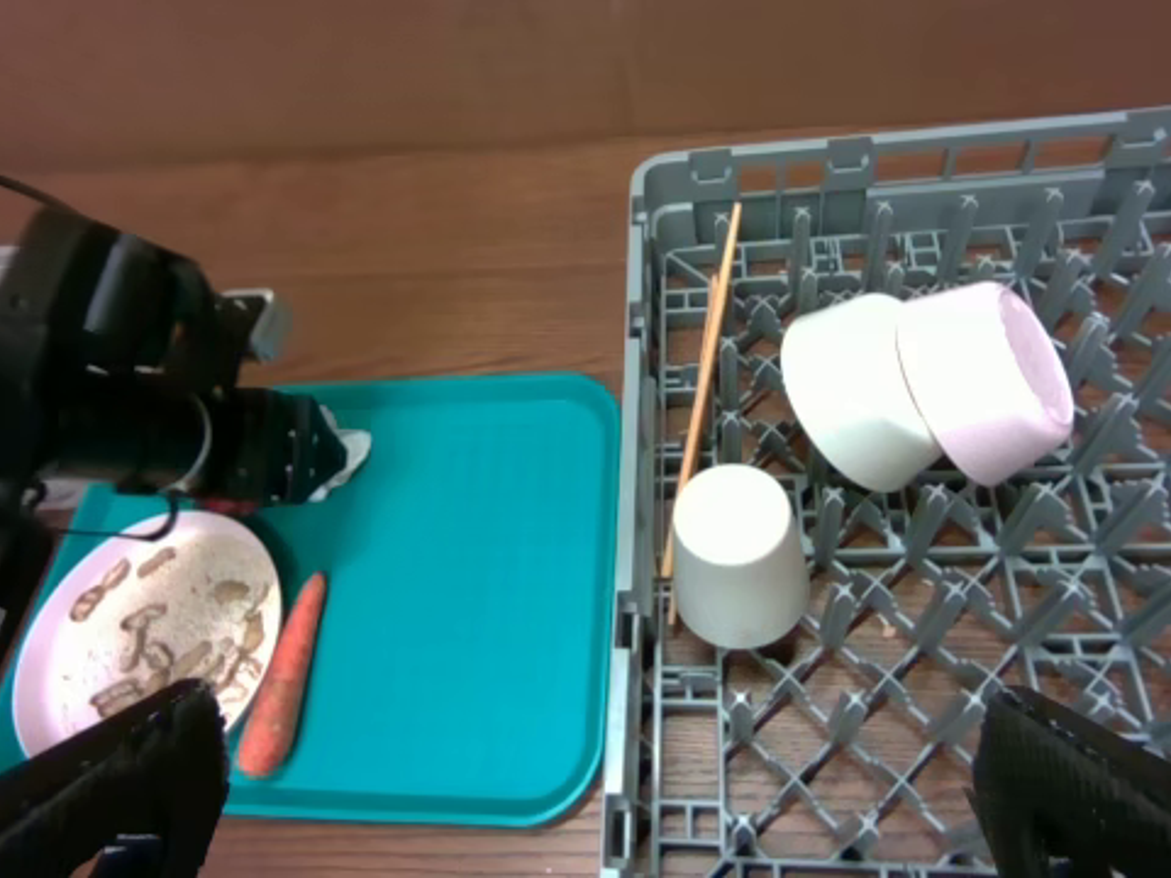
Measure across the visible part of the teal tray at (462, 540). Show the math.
Physical size ≈ 30.1 cm
Opposite edges: (412, 819), (435, 381)
Apparent size = √((435 - 412)² + (819 - 381)²) = 439 px
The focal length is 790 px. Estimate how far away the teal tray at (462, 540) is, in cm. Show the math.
Depth = focal length · physical size / apparent size = 790 · 30.1 / 439 = 54.2 cm
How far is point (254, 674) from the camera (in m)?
0.50
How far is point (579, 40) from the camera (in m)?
0.66
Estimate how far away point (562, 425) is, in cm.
57.5
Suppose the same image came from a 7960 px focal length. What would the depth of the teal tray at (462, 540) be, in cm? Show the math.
Depth = focal length · physical size / apparent size = 7960 · 30.1 / 439 = 545.8 cm
